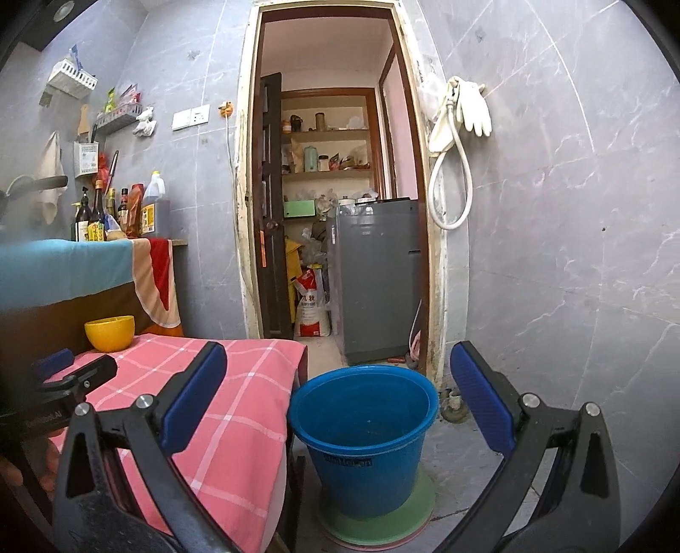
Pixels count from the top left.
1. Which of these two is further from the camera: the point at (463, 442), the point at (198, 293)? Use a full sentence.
Of the point at (463, 442) and the point at (198, 293), the one sitting further away is the point at (198, 293).
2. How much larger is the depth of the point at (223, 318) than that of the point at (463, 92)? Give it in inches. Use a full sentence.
The offset in depth of the point at (223, 318) relative to the point at (463, 92) is 11.5 inches.
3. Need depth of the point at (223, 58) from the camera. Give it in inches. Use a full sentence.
In this image, the depth of the point at (223, 58) is roughly 30.4 inches.
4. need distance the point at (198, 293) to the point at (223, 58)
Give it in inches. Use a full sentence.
The distance separating the point at (198, 293) and the point at (223, 58) is roughly 39.9 inches.
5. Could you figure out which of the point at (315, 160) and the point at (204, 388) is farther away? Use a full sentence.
As for the point at (315, 160) and the point at (204, 388), the farther away is the point at (315, 160).
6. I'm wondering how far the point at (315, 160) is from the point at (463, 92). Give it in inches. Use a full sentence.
The actual distance between the point at (463, 92) and the point at (315, 160) is close to 64.0 inches.
